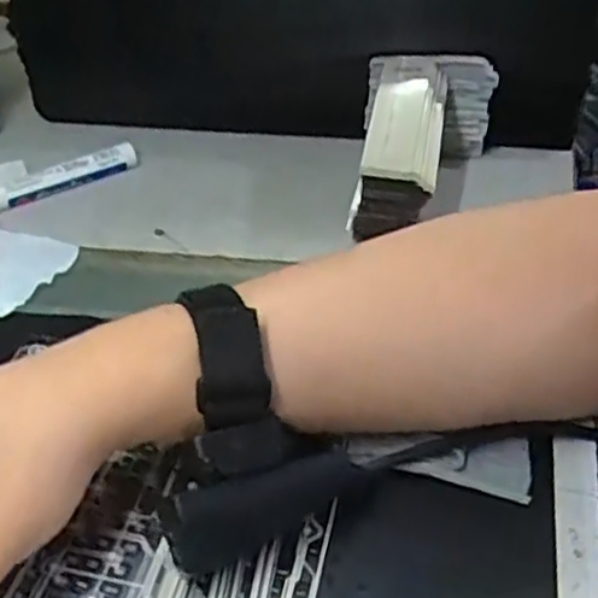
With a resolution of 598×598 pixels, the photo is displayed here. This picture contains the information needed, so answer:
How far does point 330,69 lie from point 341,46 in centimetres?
1.7

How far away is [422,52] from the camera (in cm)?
51.5

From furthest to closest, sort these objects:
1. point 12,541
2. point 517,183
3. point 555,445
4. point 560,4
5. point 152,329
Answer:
point 517,183
point 560,4
point 555,445
point 152,329
point 12,541

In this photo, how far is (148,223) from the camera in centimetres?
50.7

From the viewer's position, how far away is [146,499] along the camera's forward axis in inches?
12.86

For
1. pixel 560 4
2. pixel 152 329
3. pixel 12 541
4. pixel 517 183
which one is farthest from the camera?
pixel 517 183

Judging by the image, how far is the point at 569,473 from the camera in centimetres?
33.4

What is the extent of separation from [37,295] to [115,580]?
198 mm

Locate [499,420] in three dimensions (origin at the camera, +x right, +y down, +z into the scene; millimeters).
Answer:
(83, 50, 338)

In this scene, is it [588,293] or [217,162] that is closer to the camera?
[588,293]

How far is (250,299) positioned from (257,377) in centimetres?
4.1

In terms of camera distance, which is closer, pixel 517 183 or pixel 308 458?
pixel 308 458

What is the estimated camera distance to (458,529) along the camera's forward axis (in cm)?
31.8

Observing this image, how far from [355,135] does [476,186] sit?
8.9 centimetres

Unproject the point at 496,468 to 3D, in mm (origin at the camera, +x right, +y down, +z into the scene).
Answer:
(81, 70, 333)

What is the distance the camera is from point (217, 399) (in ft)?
0.948

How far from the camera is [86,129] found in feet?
1.997

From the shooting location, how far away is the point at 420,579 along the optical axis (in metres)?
0.301

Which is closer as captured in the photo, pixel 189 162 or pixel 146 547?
pixel 146 547

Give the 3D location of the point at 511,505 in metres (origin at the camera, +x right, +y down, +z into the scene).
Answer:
(0.085, 0.082, 0.323)

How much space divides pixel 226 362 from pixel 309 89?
1.004ft

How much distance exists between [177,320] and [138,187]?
253mm

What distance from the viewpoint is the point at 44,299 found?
44.7 centimetres
